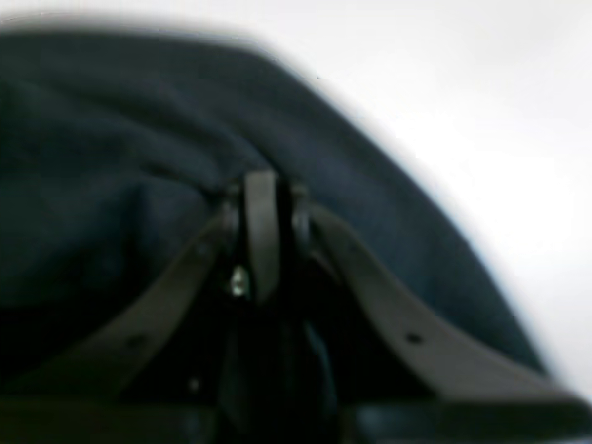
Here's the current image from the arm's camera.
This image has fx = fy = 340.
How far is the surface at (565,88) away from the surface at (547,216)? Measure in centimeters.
Approx. 5.5 cm.
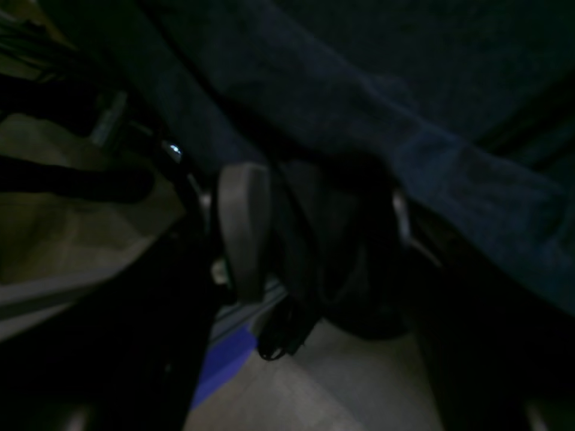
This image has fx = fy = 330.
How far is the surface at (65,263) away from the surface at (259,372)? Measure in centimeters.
Approx. 77.0 cm.
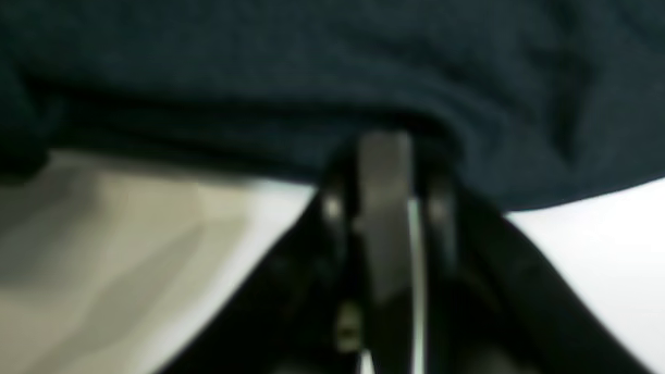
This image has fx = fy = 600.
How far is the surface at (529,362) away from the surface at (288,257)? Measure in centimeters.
Approx. 3.6 cm.
